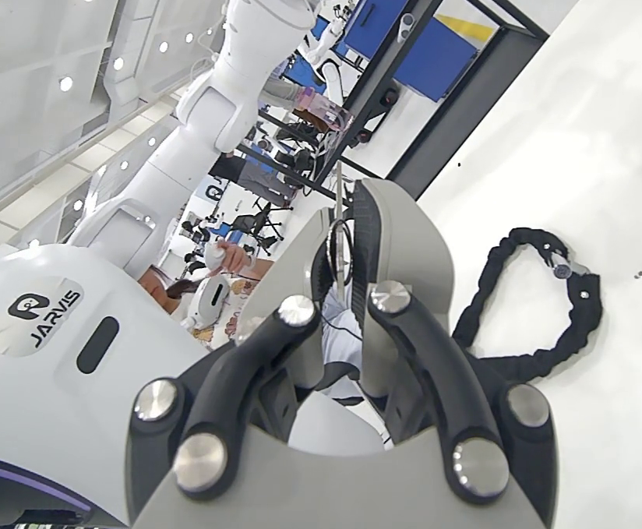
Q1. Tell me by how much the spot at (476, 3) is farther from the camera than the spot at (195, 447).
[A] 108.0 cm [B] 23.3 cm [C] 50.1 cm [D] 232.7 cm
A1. A

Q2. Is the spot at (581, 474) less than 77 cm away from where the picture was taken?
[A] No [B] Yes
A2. B

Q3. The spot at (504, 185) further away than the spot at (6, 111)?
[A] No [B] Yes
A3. A

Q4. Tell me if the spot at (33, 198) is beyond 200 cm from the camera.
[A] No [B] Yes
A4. B

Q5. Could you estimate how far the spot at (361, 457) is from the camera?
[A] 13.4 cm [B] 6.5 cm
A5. B

